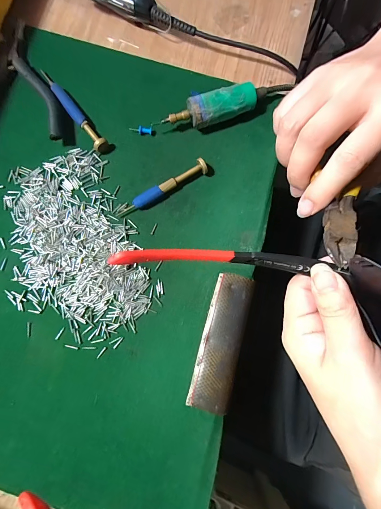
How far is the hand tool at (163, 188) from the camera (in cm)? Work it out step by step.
Edge pixels: (120, 216), (207, 164)
Real size parallel to the image plane ≈ 9.7 cm
Size in pixels = √((207 - 120)² + (216 - 164)²) = 101 px
Focal length ≈ 280 px
Depth = focal length × real size / size in pixels = 280 × 9.7 / 101 = 26.9 cm
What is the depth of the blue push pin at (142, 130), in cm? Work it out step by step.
Edge pixels: (129, 128), (153, 133)
Real size parallel to the image plane ≈ 2.5 cm
Size in pixels = √((153 - 129)² + (133 - 128)²) = 25 px
Depth = focal length × real size / size in pixels = 280 × 2.5 / 25 = 28.0 cm
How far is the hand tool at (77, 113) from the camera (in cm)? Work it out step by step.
Edge pixels: (40, 72), (106, 152)
Real size parallel to the image plane ≈ 10.5 cm
Size in pixels = √((106 - 40)² + (152 - 72)²) = 104 px
Depth = focal length × real size / size in pixels = 280 × 10.5 / 104 = 28.3 cm
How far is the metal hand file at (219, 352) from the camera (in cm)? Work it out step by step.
Edge pixels: (236, 274), (203, 410)
Real size parallel to the image plane ≈ 12.5 cm
Size in pixels = √((236 - 203)² + (410 - 274)²) = 140 px
Depth = focal length × real size / size in pixels = 280 × 12.5 / 140 = 25.0 cm
